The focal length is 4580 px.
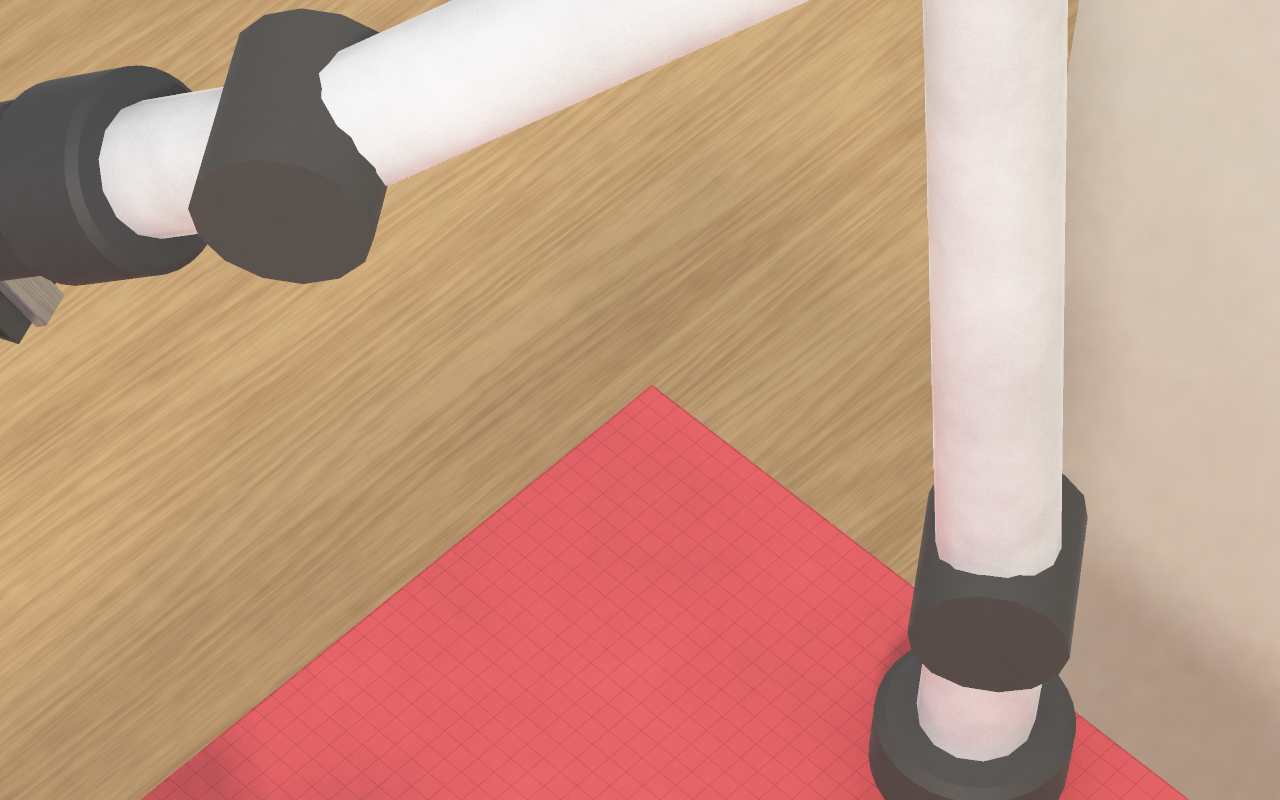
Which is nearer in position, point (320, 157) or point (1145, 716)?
point (320, 157)

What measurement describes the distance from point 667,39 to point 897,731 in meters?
0.410

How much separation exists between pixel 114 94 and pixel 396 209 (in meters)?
1.397

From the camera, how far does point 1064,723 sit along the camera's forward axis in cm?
168.9

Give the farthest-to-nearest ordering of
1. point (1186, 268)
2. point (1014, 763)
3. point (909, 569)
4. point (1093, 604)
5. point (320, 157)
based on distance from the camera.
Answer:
point (909, 569)
point (1093, 604)
point (1186, 268)
point (1014, 763)
point (320, 157)

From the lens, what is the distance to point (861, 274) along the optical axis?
9.244 feet

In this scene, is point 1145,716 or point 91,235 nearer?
point 91,235

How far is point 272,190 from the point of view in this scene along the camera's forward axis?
4.501 ft

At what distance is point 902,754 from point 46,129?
429mm

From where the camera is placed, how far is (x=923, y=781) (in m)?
1.674

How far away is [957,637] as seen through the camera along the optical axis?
160.2 cm

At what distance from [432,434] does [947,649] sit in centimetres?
114.8

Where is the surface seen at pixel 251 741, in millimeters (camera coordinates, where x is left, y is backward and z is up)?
(145, -1714, -128)

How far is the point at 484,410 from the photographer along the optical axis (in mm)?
2744

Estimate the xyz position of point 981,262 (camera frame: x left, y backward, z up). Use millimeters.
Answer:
(-108, -1456, 44)

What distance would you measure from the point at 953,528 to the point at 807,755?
0.572ft

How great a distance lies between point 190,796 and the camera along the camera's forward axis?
1.698 metres

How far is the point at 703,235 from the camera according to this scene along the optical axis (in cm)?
283.3

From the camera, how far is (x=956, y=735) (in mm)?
1668

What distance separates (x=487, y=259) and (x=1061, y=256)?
135.9 cm

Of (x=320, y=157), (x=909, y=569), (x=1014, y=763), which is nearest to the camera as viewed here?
(x=320, y=157)

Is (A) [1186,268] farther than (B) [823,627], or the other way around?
(A) [1186,268]

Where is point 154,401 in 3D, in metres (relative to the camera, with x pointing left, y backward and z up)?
(0.290, -2.740, -0.001)
